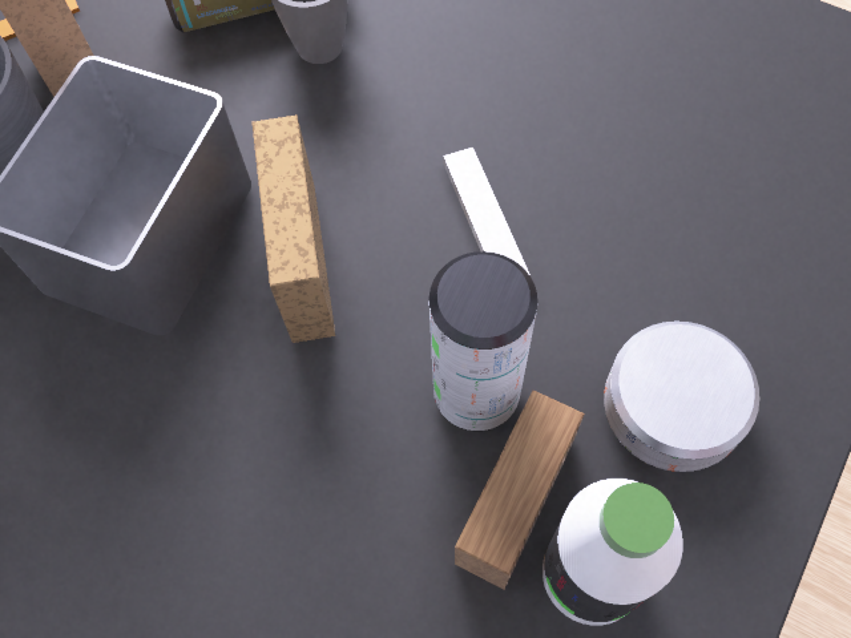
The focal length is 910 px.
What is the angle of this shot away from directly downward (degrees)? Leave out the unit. 25
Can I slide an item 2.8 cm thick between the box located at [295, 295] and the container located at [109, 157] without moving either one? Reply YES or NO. NO
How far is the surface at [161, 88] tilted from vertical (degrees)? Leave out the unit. 0
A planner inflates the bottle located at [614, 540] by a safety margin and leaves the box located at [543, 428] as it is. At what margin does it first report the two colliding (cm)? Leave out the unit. 1.2
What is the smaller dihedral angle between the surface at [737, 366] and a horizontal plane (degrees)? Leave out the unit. 1
